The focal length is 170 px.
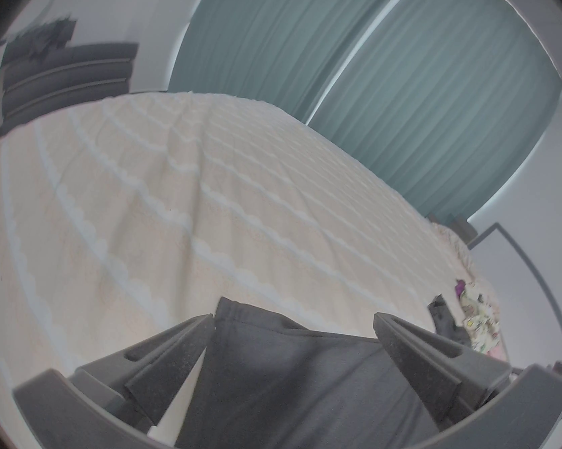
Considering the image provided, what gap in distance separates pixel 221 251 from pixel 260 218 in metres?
0.081

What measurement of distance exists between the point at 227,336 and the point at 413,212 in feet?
3.946

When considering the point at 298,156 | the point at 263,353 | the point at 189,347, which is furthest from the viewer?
the point at 298,156

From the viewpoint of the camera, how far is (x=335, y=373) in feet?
0.404

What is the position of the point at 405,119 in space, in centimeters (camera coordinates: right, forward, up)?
(96.8, 106.0, 84.9)

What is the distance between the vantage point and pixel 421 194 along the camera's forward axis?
131.5 cm

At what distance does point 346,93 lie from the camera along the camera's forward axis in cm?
112.3

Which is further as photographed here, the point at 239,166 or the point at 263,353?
the point at 239,166

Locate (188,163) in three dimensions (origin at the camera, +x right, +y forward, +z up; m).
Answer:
(-0.141, 0.244, 0.094)

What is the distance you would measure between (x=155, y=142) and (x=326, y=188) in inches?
15.13

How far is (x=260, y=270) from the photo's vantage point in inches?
7.25

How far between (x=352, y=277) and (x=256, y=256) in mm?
150

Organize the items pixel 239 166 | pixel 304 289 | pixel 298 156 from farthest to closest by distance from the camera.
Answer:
pixel 298 156, pixel 239 166, pixel 304 289

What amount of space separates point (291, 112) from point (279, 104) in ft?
0.439

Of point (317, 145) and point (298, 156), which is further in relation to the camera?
point (317, 145)

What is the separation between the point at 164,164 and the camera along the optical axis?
221mm

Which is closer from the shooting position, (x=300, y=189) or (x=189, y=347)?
(x=189, y=347)

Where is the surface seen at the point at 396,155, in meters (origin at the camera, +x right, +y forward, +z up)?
(0.959, 1.230, 0.590)

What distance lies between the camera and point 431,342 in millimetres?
45

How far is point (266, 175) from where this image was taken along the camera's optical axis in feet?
1.092

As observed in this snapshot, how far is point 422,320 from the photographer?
0.246 metres

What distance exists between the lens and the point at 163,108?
1.098 ft

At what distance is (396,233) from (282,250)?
446 millimetres
